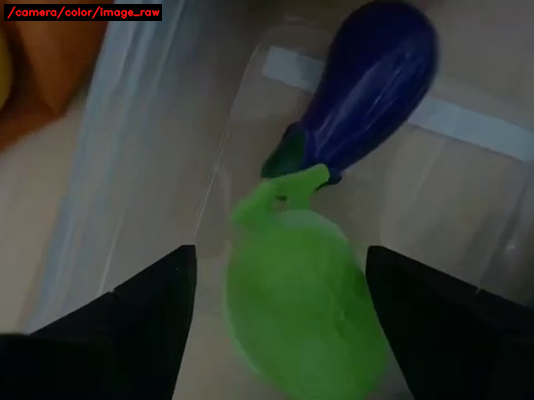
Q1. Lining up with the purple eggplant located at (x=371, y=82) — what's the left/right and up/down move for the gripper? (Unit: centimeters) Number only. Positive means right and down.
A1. 2.7, -5.3

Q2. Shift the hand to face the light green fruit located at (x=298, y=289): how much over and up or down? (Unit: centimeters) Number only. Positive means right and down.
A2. 0.4, 0.6

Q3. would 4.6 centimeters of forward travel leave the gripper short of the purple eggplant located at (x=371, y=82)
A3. No

